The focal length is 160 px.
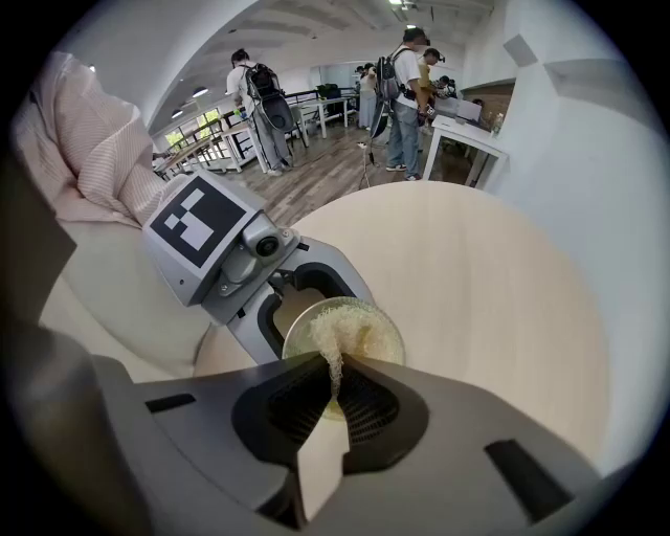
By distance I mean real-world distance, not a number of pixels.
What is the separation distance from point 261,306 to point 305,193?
2043mm

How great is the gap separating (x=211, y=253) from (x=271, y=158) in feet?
9.262

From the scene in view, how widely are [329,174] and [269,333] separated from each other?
239.8 cm

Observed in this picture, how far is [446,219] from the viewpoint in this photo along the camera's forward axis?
29.7 centimetres

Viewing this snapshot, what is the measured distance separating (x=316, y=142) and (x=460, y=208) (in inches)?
147.18

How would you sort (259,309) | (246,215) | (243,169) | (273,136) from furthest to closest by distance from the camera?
(243,169), (273,136), (259,309), (246,215)

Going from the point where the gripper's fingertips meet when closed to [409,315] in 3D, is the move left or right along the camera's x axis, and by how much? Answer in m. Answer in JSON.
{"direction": "right", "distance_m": 0.113}

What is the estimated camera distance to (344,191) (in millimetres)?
1790

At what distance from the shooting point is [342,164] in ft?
7.065

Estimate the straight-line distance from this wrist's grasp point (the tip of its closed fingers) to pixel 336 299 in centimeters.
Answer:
3.5

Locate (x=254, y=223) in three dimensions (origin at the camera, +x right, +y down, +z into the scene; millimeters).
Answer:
(-66, -39, 116)

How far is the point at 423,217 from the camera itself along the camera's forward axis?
30.4cm

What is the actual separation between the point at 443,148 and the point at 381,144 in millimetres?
1285

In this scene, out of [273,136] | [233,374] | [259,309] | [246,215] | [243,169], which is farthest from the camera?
[243,169]

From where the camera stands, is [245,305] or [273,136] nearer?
[245,305]

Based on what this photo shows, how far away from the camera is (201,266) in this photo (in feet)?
0.315

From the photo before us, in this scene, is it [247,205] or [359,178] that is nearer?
[247,205]

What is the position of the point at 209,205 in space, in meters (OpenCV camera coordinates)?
(-0.100, -0.052, 0.099)

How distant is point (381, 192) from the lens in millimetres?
354

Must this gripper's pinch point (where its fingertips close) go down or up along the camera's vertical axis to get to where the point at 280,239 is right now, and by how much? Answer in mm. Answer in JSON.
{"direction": "up", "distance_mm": 81}

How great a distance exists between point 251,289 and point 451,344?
0.263 meters

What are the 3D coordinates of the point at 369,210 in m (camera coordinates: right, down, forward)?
(0.068, -0.132, 0.325)

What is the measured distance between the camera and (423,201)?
0.328 m

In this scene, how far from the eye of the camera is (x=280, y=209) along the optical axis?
69.14 inches

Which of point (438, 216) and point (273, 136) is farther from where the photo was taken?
point (273, 136)

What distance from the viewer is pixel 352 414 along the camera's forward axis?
0.085 metres

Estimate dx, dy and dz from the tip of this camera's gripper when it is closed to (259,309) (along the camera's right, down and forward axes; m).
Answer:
(-0.064, -0.019, 0.027)
